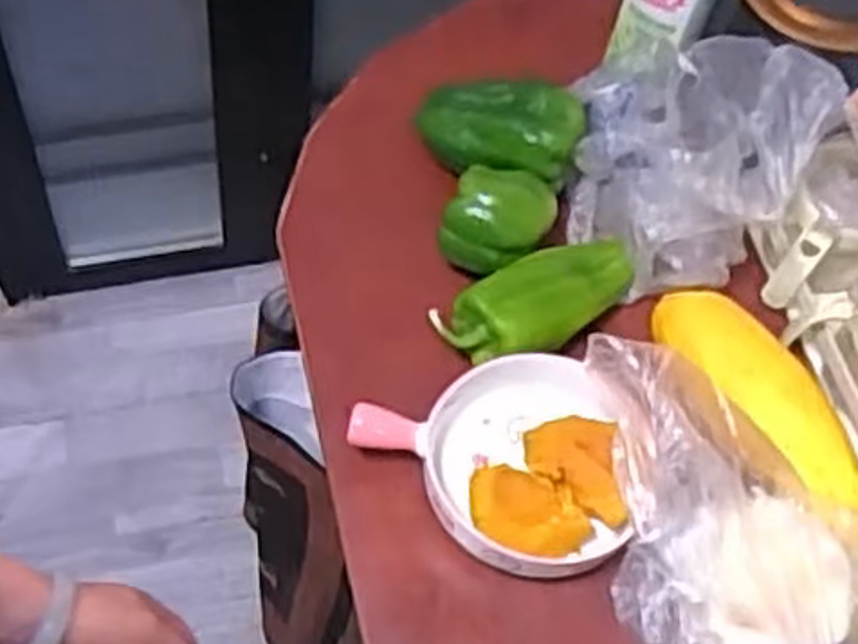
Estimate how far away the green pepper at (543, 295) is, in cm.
81.1
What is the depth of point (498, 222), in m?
0.805
